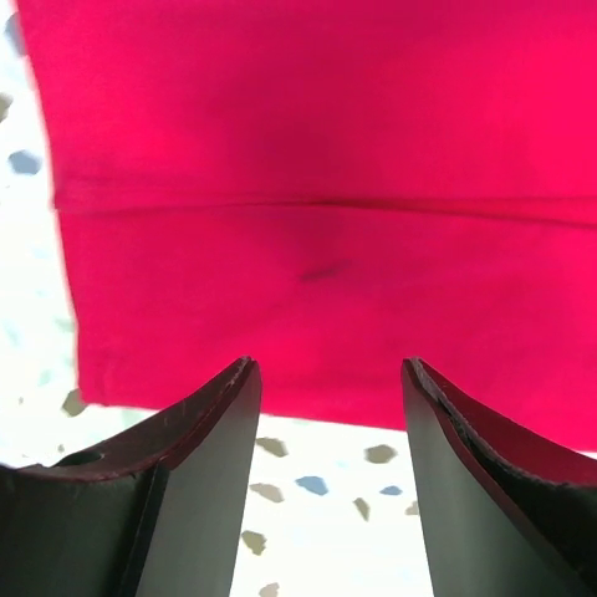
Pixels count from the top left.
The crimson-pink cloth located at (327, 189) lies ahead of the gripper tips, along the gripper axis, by 8.9 cm.
